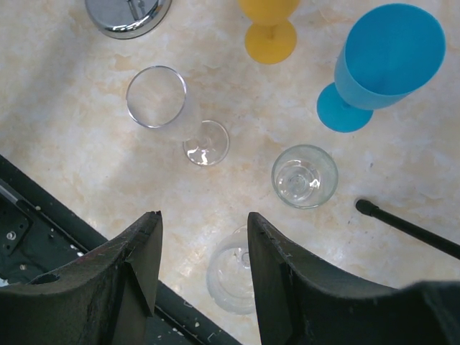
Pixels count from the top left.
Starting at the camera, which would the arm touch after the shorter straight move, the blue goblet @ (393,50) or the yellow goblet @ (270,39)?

the blue goblet

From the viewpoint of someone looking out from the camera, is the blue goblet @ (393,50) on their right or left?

right

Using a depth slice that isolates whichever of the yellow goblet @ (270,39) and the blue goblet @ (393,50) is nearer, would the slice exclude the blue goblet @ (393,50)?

no

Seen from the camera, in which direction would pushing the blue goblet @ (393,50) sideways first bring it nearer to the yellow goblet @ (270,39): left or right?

left

